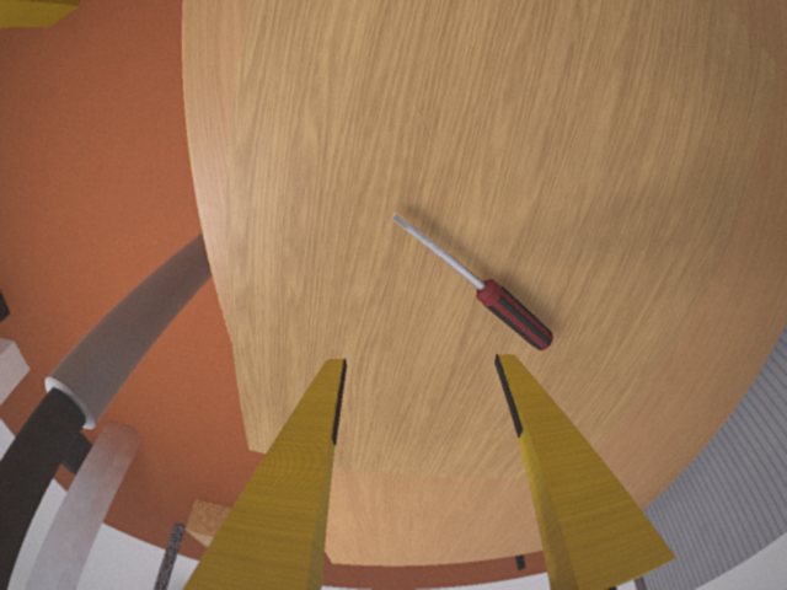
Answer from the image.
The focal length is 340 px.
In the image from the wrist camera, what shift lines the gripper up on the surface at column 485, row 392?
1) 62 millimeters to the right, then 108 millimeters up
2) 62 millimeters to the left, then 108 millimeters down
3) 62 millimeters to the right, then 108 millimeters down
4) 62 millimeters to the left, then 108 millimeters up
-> 3
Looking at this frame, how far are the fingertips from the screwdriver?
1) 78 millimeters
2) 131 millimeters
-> 1
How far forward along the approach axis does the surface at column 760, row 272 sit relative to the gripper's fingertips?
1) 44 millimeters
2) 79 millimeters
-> 2
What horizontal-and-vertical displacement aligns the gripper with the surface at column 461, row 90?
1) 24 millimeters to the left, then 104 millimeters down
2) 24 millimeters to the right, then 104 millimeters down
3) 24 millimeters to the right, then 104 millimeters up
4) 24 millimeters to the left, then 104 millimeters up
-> 3
